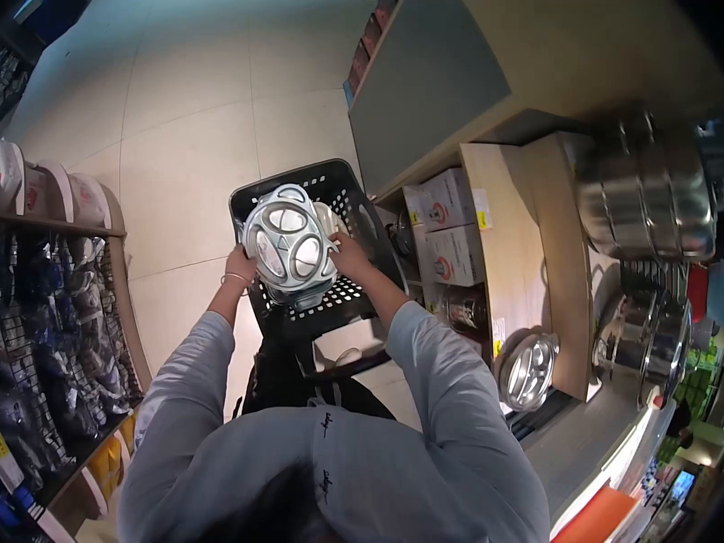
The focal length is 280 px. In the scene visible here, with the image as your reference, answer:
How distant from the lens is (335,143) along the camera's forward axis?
126.8cm

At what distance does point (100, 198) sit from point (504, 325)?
5.541ft

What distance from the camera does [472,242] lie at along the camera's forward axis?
2.382 ft

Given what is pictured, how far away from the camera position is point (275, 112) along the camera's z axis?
3.990 ft

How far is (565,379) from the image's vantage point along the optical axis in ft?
2.062

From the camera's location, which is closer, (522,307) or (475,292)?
(522,307)

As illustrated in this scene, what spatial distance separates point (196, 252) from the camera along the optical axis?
1138 mm

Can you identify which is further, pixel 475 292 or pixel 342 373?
pixel 475 292

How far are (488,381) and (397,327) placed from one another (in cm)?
15.2

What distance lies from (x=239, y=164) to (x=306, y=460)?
4.371ft

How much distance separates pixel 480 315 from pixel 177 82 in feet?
6.252

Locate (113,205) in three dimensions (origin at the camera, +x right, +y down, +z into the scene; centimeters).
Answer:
(-125.5, -34.5, 96.7)

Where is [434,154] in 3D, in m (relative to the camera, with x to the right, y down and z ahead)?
(0.183, -0.292, 0.639)

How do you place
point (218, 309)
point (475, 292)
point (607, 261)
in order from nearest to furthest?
point (218, 309) < point (607, 261) < point (475, 292)

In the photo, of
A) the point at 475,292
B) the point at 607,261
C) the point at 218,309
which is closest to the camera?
the point at 218,309

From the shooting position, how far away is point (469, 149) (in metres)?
0.564

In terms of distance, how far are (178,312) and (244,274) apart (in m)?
0.969

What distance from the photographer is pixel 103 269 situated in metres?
0.872

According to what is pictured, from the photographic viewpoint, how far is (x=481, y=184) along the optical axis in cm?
57.0

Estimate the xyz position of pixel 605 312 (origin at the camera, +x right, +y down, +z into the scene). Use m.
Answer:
(0.640, 0.102, 0.517)

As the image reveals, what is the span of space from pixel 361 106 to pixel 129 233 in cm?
129.4

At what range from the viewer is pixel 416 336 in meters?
0.375
